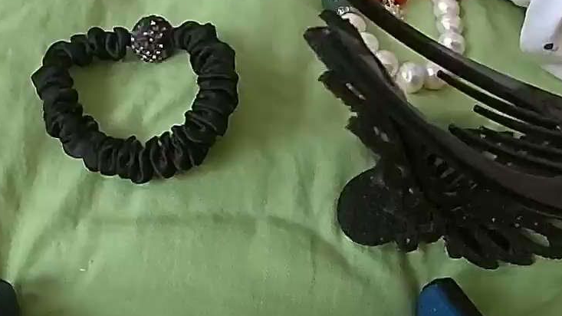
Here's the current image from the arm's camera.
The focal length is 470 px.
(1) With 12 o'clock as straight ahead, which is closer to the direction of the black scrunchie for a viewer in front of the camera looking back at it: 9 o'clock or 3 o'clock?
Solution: 3 o'clock
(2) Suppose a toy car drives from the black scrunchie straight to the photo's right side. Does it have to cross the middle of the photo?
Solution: yes
